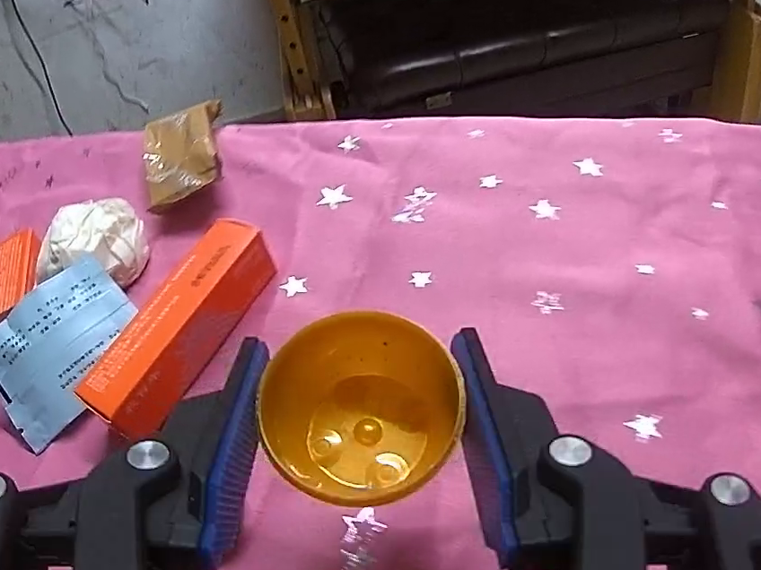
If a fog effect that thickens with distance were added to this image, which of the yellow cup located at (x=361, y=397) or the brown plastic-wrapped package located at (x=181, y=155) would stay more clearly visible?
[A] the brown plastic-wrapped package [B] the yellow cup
[B]

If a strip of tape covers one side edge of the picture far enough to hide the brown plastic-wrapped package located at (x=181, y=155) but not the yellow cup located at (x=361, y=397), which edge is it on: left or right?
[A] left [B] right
[A]

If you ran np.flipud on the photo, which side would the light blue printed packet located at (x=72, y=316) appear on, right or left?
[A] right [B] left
[B]

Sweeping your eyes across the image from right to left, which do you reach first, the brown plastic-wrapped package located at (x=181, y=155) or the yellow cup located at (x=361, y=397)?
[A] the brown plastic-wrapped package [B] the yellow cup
[B]

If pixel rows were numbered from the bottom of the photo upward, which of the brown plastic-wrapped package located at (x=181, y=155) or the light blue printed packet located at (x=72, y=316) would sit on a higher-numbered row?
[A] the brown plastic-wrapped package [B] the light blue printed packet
[A]

